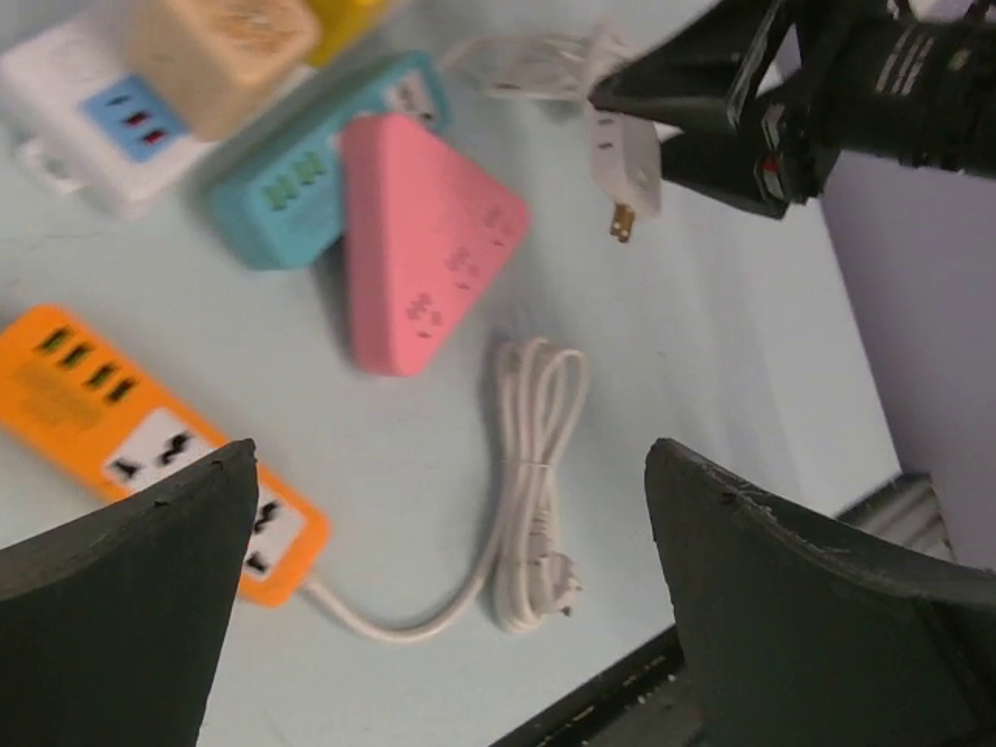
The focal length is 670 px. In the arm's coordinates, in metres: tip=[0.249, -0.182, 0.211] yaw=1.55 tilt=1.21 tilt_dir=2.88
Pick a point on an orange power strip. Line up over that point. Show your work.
Orange power strip: pixel (50, 380)
Where the gripper would land: (215, 512)
Offset right in the image ≈ -0.076 m
Offset up in the image ≈ 0.046 m
Image right, in the arm's axes = (cos(yaw), sin(yaw)) = (cos(1.55), sin(1.55)) = (0.021, 1.000)
Image up, in the arm's axes = (-sin(yaw), cos(yaw)) = (-1.000, 0.021)
Move = offset right * image right + offset up * image up = -0.076 * (0.021, 1.000) + 0.046 * (-1.000, 0.021) = (-0.048, -0.075) m
Target = tip + move = (0.249, -0.182) + (-0.048, -0.075) = (0.201, -0.257) m
Length of the move = sqrt((-0.048)^2 + (-0.075)^2) = 0.089 m
Lined up before moving (within 0.02 m)? 0.089 >= 0.02, so no
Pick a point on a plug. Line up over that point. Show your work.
Plug: pixel (623, 140)
Where the gripper would land: (215, 512)
Offset right in the image ≈ 0.148 m
Offset up in the image ≈ 0.180 m
Image right, in the arm's axes = (cos(yaw), sin(yaw)) = (cos(1.55), sin(1.55)) = (0.021, 1.000)
Image up, in the arm's axes = (-sin(yaw), cos(yaw)) = (-1.000, 0.021)
Move = offset right * image right + offset up * image up = 0.148 * (0.021, 1.000) + 0.180 * (-1.000, 0.021) = (-0.177, 0.152) m
Target = tip + move = (0.249, -0.182) + (-0.177, 0.152) = (0.072, -0.030) m
Length of the move = sqrt((-0.177)^2 + 0.152^2) = 0.233 m
Lined up before moving (within 0.02 m)? 0.233 >= 0.02, so no
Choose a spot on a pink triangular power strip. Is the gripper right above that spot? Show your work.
Pink triangular power strip: pixel (434, 217)
Where the gripper would land: (215, 512)
Offset right in the image ≈ 0.089 m
Offset up in the image ≈ 0.158 m
Image right, in the arm's axes = (cos(yaw), sin(yaw)) = (cos(1.55), sin(1.55)) = (0.021, 1.000)
Image up, in the arm's axes = (-sin(yaw), cos(yaw)) = (-1.000, 0.021)
Move = offset right * image right + offset up * image up = 0.089 * (0.021, 1.000) + 0.158 * (-1.000, 0.021) = (-0.156, 0.092) m
Target = tip + move = (0.249, -0.182) + (-0.156, 0.092) = (0.093, -0.090) m
Length of the move = sqrt((-0.156)^2 + 0.092^2) = 0.181 m
Lined up (within 0.02 m)? 0.181 >= 0.02, so no
